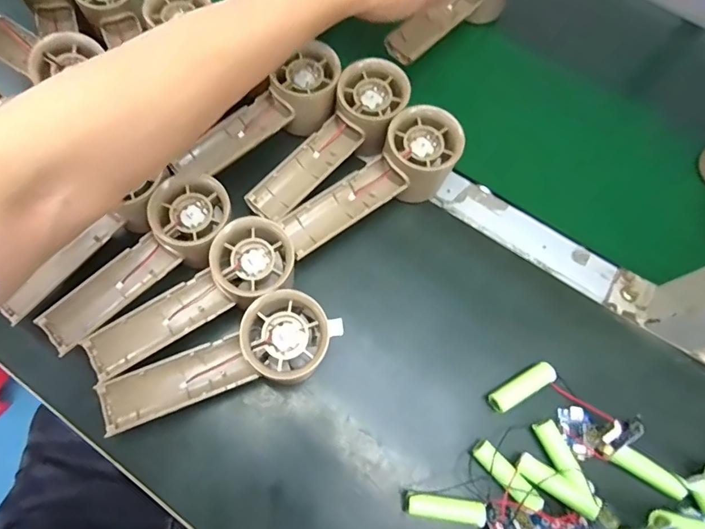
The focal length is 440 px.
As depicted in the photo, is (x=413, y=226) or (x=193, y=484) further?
(x=413, y=226)

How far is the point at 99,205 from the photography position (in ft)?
0.738

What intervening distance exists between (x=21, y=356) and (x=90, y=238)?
96mm

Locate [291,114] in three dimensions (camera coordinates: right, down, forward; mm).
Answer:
(-51, -124, 364)

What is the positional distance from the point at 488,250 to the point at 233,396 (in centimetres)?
23.5

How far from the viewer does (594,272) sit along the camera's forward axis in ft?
1.251

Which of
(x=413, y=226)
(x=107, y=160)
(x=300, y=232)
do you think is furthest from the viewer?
(x=413, y=226)

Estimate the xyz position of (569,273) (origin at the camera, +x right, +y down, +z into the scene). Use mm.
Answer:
(174, 7, 380)

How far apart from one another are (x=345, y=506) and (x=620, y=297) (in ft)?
0.869

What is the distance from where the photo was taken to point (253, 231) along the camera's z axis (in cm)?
31.0

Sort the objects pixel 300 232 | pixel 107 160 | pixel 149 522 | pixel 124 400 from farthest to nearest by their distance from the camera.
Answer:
pixel 149 522 → pixel 300 232 → pixel 124 400 → pixel 107 160

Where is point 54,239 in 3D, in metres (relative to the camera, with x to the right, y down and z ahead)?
(-0.148, -0.013, 0.206)

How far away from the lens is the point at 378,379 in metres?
0.332

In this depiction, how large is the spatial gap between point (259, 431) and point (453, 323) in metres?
0.170

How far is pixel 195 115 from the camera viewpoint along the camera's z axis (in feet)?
0.815

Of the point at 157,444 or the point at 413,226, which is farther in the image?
the point at 413,226

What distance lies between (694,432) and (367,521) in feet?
0.816

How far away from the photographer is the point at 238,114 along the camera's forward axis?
0.362m

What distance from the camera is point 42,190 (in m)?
0.197

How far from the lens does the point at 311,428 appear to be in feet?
1.035

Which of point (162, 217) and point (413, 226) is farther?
point (413, 226)

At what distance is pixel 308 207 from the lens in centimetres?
34.2

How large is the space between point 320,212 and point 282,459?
18.3cm
